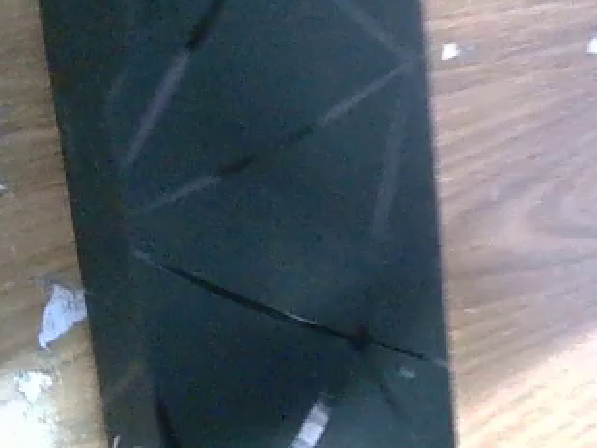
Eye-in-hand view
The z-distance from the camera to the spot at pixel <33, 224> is 12.0 cm.
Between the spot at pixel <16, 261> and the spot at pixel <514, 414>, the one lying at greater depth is the spot at pixel <514, 414>.
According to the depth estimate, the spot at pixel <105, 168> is 10.3 cm from the camera.
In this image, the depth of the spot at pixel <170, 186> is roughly 10.0 cm.
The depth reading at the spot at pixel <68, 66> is 11.1 cm.
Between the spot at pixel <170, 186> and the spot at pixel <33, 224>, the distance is 3.1 cm.
